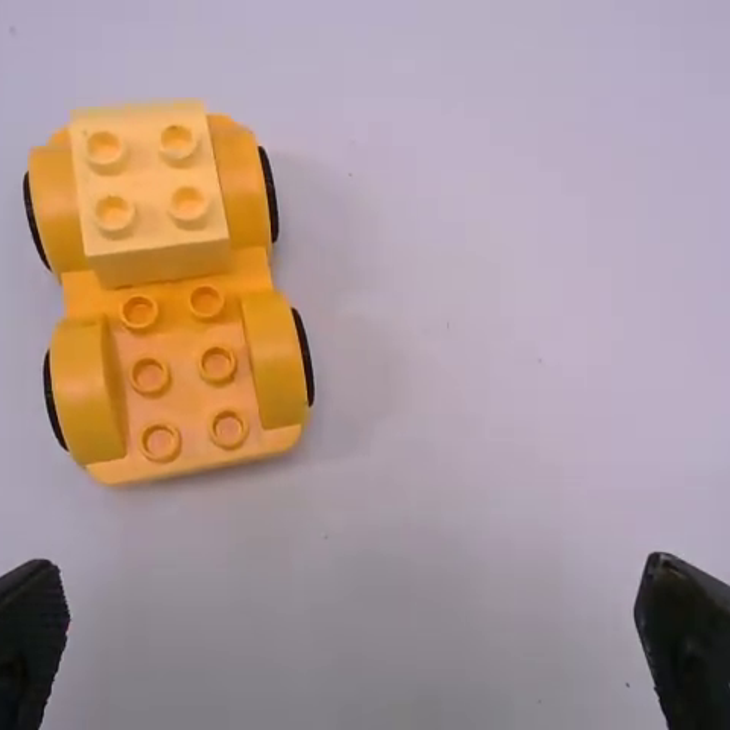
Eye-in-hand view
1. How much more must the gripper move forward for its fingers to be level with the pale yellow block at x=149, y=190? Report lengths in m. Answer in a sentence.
Along the gripper's pointing direction, the pale yellow block at x=149, y=190 lies ahead of the fingertips by 0.071 meters.
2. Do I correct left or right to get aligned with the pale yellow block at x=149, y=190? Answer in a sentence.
The pale yellow block at x=149, y=190 is positioned to the gripper's left.
